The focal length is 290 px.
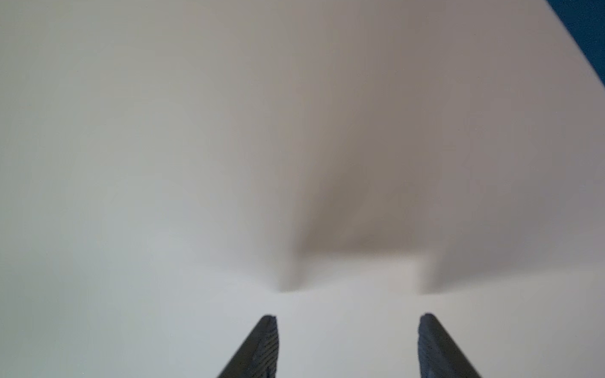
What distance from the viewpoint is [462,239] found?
0.311 ft

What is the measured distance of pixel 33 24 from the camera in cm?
8.8

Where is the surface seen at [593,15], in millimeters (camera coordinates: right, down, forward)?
(81, -45, 68)

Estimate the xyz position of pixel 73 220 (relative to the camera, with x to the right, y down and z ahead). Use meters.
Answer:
(-0.077, 0.009, 0.110)

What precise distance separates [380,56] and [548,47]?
0.158 feet

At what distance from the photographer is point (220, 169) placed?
0.315ft

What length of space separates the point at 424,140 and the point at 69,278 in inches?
5.32

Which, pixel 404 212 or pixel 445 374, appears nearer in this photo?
pixel 445 374

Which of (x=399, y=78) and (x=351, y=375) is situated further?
(x=351, y=375)

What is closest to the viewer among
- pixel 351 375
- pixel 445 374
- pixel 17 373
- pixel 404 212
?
pixel 445 374

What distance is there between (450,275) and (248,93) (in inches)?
3.55

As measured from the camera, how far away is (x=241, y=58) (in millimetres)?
83

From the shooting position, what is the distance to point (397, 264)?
0.10 m

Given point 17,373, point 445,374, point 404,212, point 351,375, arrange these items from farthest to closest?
point 17,373, point 351,375, point 404,212, point 445,374

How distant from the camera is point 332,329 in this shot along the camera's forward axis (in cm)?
11.4

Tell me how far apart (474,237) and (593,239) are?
41mm

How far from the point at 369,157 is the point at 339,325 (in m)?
0.06

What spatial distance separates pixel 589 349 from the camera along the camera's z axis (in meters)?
0.10

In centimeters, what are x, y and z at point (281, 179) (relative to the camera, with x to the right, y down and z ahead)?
(-0.6, -0.3, 9.5)

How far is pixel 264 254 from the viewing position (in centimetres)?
10.5

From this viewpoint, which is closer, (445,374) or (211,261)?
(445,374)

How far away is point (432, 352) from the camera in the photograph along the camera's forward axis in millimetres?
78

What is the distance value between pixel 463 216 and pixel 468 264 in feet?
0.06
